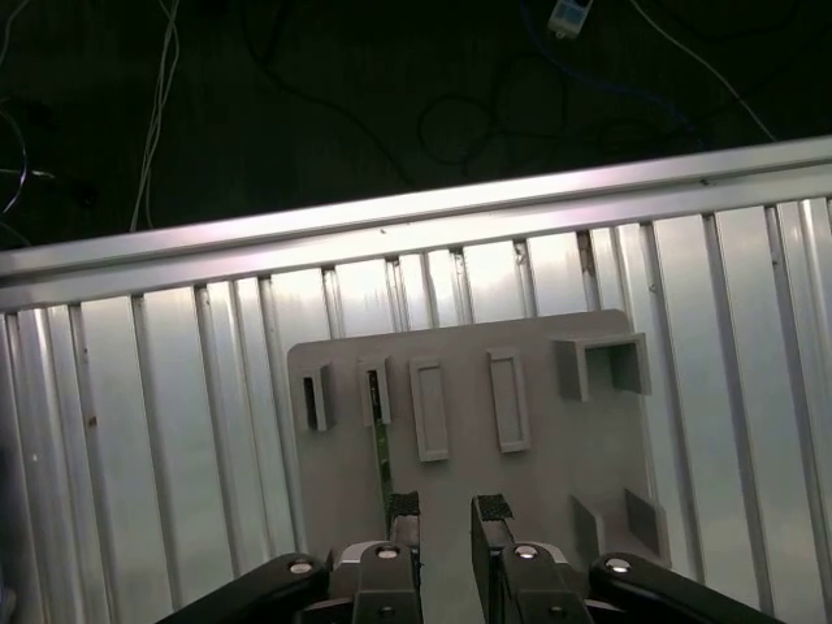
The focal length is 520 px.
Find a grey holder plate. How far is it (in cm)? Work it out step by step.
Position in the image: (512, 408)
Edges: (302, 492), (645, 454)
Size in the image = √((645 − 302)² + (492 − 454)²) = 345 px
Actual size ≈ 20.6 cm
Depth = focal length × actual size ÷ size in the image = 520 × 20.6 ÷ 345 = 31.0 cm
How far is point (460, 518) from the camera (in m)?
0.30
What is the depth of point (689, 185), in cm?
31.9
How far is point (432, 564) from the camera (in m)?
0.30
